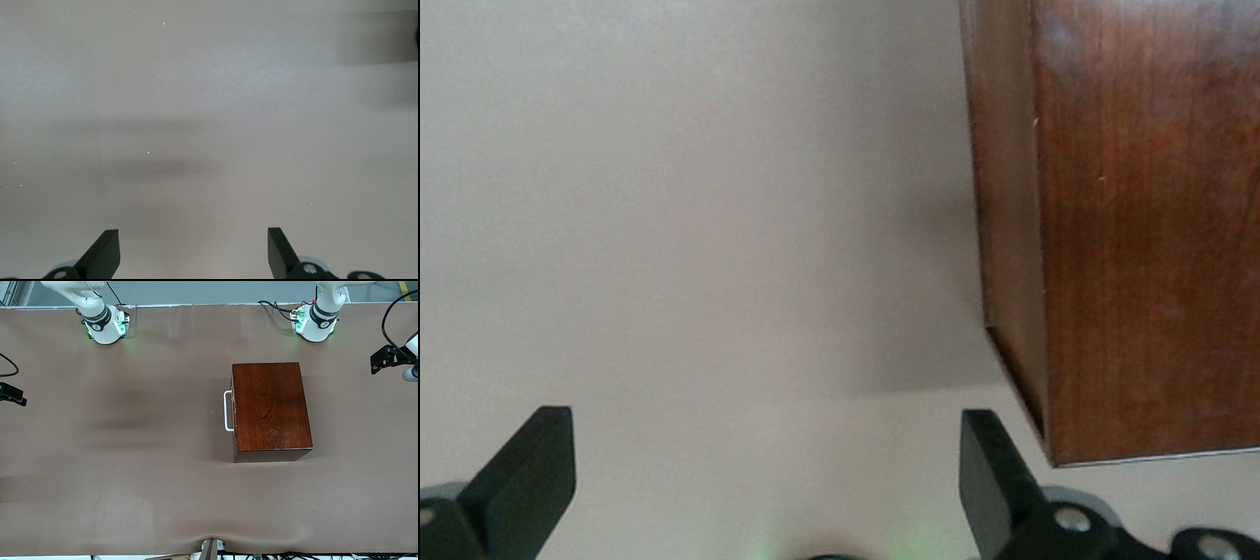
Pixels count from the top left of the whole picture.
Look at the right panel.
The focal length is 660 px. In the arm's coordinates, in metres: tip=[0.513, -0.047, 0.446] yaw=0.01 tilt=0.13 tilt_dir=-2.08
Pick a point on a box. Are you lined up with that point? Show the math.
Box: pixel (1179, 170)
Going straight down, the gripper lands at: (828, 163)
Gap right in the image ~ 0.212 m
Gap up in the image ~ 0.027 m
Image right, in the arm's axes = (cos(yaw), sin(yaw)) = (cos(0.01), sin(0.01)) = (1.000, 0.010)
Image up, in the arm's axes = (-sin(yaw), cos(yaw)) = (-0.010, 1.000)
Move = gap right * image right + gap up * image up = 0.212 * (1.000, 0.010) + 0.027 * (-0.010, 1.000) = (0.212, 0.029) m
Goal = tip + move = (0.513, -0.047) + (0.212, 0.029) = (0.725, -0.018) m
Length of the move = sqrt(0.212**2 + 0.029**2) = 0.214 m
Lined up (within 0.02 m)? 0.214 >= 0.02, so no
